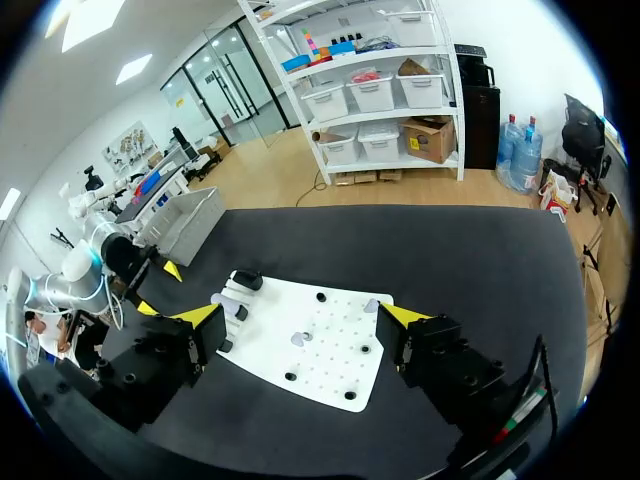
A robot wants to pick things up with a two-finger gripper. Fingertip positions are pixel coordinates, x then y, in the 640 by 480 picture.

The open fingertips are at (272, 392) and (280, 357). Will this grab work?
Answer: No

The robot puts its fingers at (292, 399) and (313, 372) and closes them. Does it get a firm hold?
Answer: No

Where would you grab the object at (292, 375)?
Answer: [[290, 388], [294, 365]]

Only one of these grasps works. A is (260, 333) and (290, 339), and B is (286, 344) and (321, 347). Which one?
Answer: B

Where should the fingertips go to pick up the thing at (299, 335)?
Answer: [[288, 340], [321, 340]]

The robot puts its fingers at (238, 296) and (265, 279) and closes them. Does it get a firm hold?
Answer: No

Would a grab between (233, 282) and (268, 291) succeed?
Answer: Yes

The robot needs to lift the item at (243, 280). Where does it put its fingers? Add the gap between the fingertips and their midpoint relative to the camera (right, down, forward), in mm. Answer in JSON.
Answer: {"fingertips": [[235, 287], [261, 272]], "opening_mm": 59, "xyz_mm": [-105, 84, 360]}

